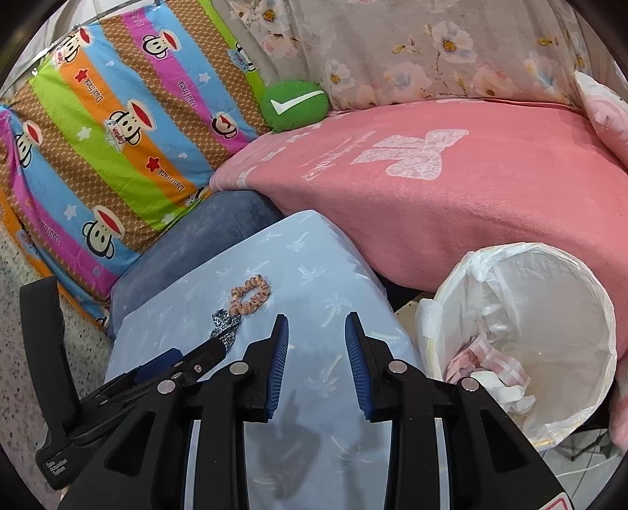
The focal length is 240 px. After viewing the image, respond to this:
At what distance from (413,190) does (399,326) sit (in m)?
0.227

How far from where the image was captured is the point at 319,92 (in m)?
1.027

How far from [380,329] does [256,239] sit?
0.352m

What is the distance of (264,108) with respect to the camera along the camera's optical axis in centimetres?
106.8

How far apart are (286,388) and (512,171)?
1.558ft

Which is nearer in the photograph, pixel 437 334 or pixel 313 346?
pixel 437 334

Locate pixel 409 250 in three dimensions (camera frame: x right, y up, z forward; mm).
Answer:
(174, 26, 429)

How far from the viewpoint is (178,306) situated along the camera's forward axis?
45.9cm

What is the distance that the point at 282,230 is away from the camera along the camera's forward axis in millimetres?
503

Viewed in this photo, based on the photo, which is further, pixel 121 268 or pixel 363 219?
pixel 121 268

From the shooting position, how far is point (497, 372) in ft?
0.892

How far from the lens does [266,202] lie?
32.32 inches

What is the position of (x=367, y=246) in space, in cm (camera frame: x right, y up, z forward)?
(11.3, 3.8, 52.3)

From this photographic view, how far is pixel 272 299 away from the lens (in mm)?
364

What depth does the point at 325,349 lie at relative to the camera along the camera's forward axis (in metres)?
0.269

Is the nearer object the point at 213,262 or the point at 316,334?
the point at 316,334

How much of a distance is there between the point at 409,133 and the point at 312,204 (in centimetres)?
32.0

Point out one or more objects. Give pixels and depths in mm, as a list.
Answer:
- pink bed [451, 220]: 329 mm
